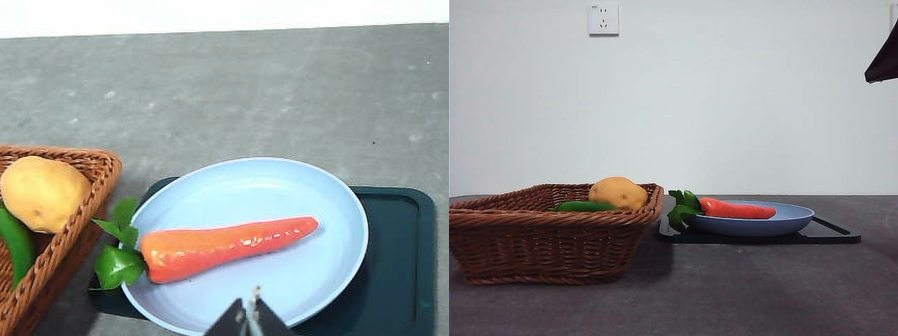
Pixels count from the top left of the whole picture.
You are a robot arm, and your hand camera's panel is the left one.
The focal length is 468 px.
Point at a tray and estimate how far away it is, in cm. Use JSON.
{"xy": [396, 285], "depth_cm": 34.4}
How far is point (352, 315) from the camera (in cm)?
33.0
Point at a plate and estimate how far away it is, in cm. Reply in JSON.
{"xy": [323, 211], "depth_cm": 39.8}
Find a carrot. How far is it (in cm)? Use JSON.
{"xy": [224, 247], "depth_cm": 35.7}
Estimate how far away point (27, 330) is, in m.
0.348
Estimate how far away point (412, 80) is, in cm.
55.4
